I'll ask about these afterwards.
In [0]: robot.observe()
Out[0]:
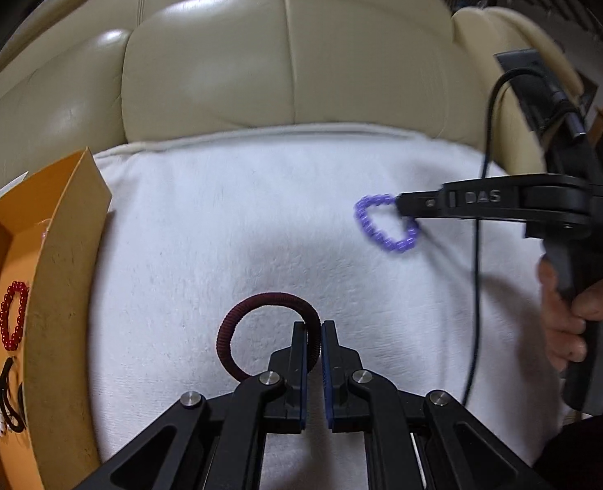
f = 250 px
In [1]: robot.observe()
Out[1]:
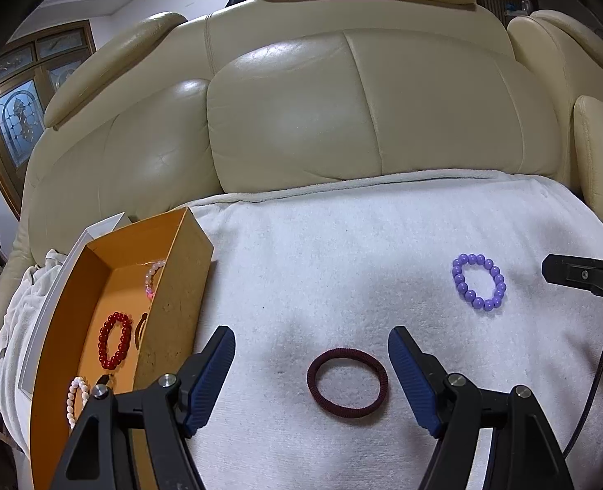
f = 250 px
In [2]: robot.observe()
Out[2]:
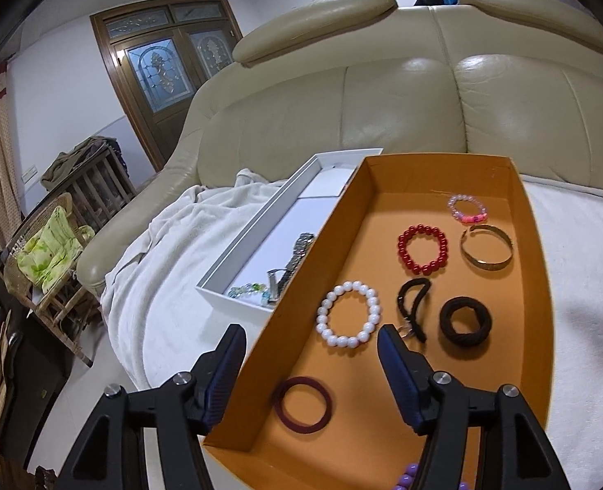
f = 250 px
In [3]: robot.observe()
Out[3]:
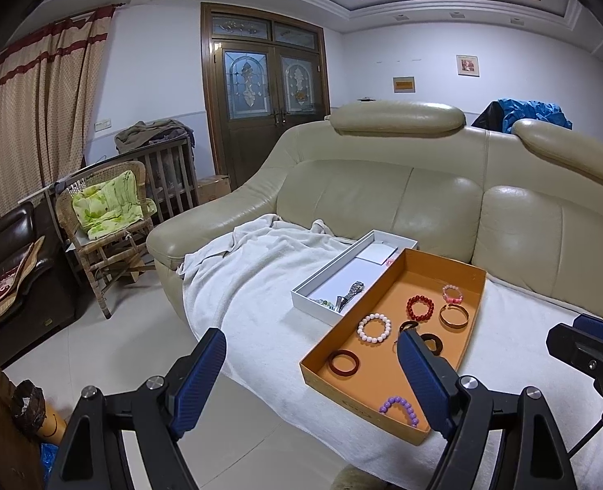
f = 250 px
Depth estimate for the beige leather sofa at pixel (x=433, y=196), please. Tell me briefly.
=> I'd estimate 64.7 centimetres.
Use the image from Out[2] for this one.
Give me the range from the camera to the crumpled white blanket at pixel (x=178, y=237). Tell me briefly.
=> Somewhere near 44.3 centimetres.
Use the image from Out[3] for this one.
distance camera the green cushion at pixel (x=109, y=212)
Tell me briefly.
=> Maybe 127.0 centimetres.
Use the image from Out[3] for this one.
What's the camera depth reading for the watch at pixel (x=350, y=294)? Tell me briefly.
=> Depth: 50.1 centimetres.
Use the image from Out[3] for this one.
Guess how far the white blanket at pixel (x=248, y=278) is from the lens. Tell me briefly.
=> 60.8 centimetres or so.
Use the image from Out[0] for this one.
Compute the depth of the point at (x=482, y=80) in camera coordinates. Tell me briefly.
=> Maybe 40.1 centimetres.
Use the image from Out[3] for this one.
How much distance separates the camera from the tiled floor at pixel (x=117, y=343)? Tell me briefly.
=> About 93.1 centimetres.
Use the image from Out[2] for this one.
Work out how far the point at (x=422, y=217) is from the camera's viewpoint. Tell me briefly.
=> Depth: 27.9 centimetres.
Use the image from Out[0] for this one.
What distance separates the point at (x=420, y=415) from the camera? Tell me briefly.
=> It's 5.7 centimetres away.
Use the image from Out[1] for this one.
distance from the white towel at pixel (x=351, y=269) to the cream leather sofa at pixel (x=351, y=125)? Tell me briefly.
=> Around 19.8 centimetres, point to point.
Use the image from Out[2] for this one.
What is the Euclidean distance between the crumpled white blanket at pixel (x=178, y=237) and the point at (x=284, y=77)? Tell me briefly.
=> approx 51.8 centimetres
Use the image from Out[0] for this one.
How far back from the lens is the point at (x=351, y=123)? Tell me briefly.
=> Somewhere near 32.0 centimetres.
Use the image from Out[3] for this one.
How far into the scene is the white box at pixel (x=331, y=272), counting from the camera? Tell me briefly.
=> It's 57.4 centimetres away.
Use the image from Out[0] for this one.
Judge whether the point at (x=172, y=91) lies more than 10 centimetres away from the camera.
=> yes
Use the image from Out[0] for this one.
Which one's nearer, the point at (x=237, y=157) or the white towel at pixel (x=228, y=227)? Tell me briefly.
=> The white towel at pixel (x=228, y=227) is in front.
